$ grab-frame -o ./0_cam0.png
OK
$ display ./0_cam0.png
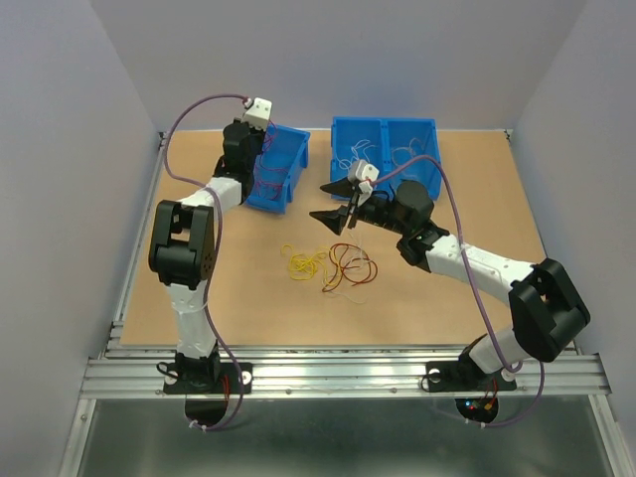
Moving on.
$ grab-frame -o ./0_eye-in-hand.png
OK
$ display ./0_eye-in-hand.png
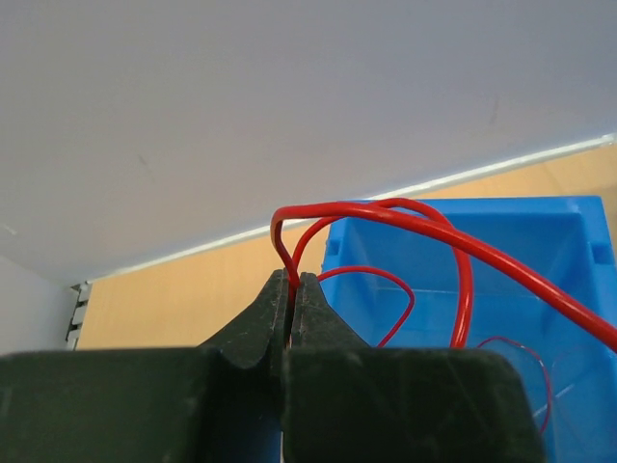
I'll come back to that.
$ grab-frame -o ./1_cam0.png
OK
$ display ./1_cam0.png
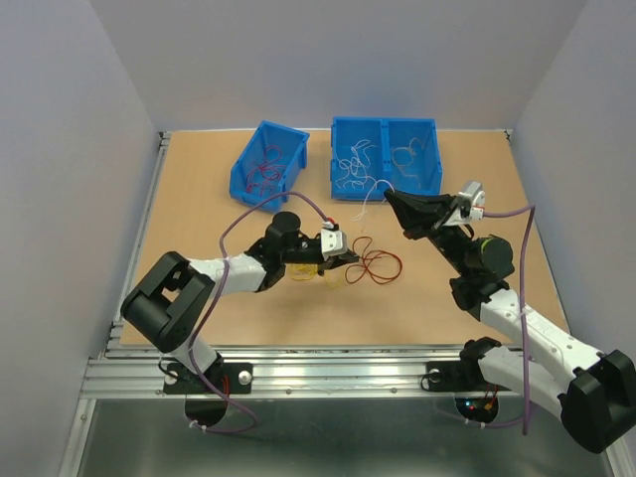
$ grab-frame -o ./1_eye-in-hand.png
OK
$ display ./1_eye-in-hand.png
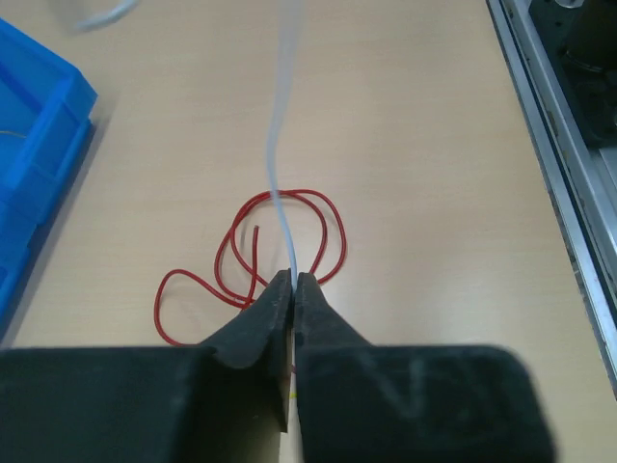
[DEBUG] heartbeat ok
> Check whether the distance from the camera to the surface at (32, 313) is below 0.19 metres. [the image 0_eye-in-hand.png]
nope
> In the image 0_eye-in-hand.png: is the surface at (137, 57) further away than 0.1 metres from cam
yep
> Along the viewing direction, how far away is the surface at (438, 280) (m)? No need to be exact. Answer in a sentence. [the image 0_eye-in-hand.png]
The surface at (438, 280) sits 0.29 metres from the camera.
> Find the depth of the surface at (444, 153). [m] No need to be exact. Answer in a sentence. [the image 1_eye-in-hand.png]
Looking through the camera, the surface at (444, 153) is about 0.32 metres away.
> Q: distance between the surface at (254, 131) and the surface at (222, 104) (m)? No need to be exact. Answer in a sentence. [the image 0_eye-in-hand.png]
The distance from the surface at (254, 131) to the surface at (222, 104) is 0.03 metres.
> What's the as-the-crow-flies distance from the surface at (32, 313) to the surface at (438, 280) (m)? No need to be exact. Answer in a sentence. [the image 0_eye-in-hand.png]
Measured point to point, the surface at (32, 313) and the surface at (438, 280) are 0.43 metres apart.
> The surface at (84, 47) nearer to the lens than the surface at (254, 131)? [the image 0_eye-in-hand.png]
yep
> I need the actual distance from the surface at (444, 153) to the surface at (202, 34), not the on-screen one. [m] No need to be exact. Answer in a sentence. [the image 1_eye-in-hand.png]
The 3D distance between the surface at (444, 153) and the surface at (202, 34) comes to 0.32 metres.
